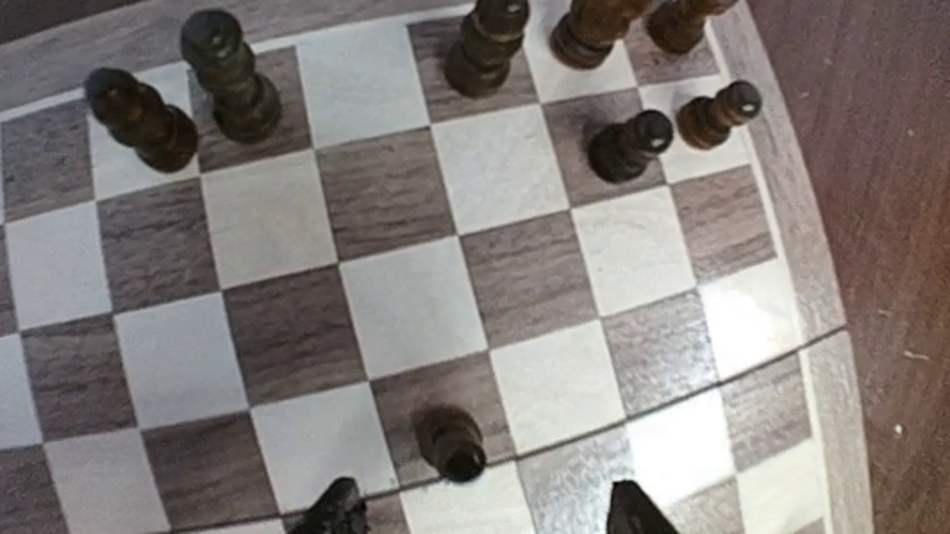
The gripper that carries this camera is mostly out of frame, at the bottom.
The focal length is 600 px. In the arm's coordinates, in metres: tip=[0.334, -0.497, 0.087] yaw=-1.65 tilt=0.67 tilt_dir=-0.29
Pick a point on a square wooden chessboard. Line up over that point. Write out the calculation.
Square wooden chessboard: at (149, 358)
Going straight down, the gripper lands at: (467, 479)
Offset right in the image ~ -0.077 m
Offset up in the image ~ 0.021 m
Image right, in the arm's axes = (cos(yaw), sin(yaw)) = (cos(-1.65), sin(-1.65)) = (-0.079, -0.997)
Image up, in the arm's axes = (-sin(yaw), cos(yaw)) = (0.997, -0.079)
Move = offset right * image right + offset up * image up = -0.077 * (-0.079, -0.997) + 0.021 * (0.997, -0.079) = (0.027, 0.075) m
New position = tip + move = (0.334, -0.497) + (0.027, 0.075) = (0.361, -0.422) m
Distance to move = sqrt(0.027**2 + 0.075**2) = 0.080 m
Lined up already (within 0.02 m)? 0.080 >= 0.02, so no
